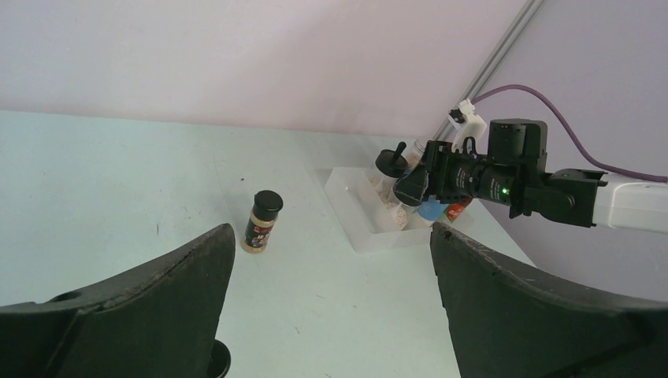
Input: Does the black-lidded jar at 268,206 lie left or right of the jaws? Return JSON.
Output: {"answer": "left"}
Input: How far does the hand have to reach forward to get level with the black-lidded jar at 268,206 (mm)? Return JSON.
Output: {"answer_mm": 199}
